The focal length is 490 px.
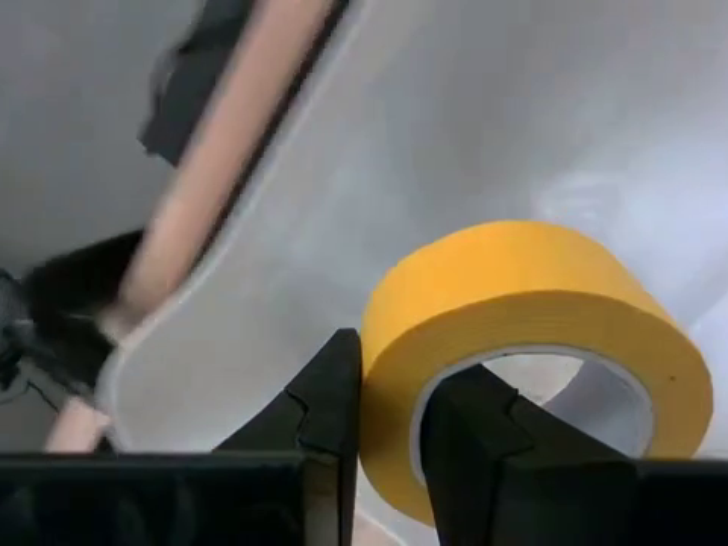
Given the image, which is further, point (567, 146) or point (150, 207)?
point (150, 207)

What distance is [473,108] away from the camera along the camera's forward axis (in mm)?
153

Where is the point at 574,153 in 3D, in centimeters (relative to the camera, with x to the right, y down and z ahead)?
(6.3, -3.6, 15.2)

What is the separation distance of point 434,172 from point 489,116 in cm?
2.3

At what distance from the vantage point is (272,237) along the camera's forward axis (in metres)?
0.169

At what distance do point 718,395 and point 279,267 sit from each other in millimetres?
153

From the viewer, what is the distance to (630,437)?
9.4 cm

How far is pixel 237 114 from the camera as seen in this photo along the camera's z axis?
16.4cm

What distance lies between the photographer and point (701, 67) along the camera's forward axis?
0.459ft

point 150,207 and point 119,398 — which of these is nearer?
point 119,398

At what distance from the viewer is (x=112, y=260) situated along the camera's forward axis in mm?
204

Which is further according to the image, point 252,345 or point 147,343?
point 252,345

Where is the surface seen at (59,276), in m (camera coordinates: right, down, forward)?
(-0.118, 0.001, 0.183)

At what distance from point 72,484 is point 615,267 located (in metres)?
0.085

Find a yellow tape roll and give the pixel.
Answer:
(536, 357)

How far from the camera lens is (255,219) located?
0.166m

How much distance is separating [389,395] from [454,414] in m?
0.015

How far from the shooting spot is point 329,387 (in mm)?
77
